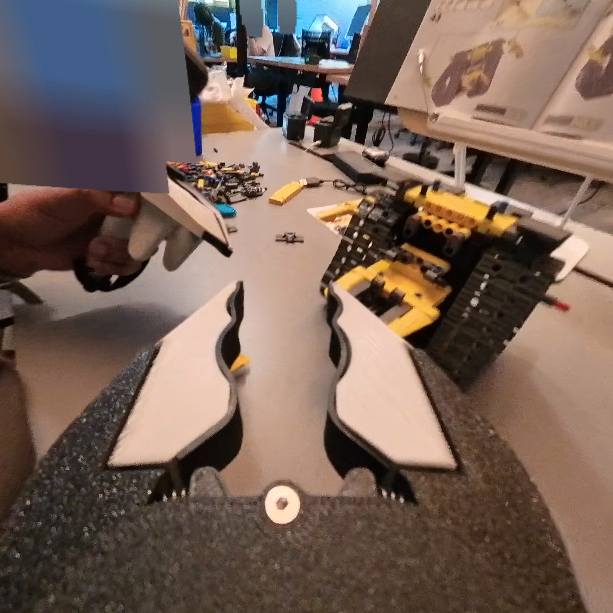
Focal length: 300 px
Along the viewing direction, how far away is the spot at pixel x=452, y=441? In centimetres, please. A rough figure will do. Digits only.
7
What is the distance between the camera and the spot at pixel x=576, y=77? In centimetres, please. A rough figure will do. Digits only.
30
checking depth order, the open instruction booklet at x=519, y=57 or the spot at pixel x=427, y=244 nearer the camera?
spot at pixel x=427, y=244
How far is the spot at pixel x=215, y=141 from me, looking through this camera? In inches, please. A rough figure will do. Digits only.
29
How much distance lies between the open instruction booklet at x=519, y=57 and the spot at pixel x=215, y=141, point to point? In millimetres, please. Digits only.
629
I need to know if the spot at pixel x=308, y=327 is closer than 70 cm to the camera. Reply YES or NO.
YES
